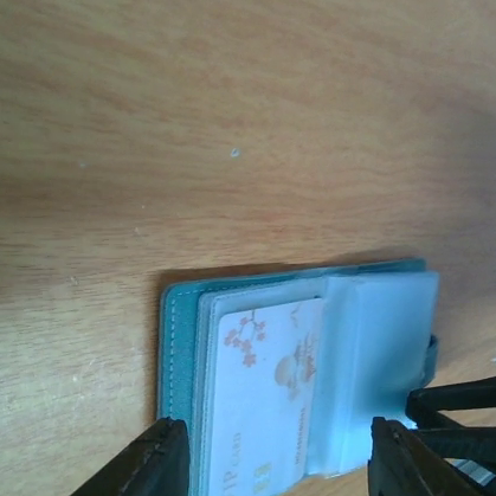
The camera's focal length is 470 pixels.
From the end effector fingertips to the white credit card at 268,346 it is 79 mm.
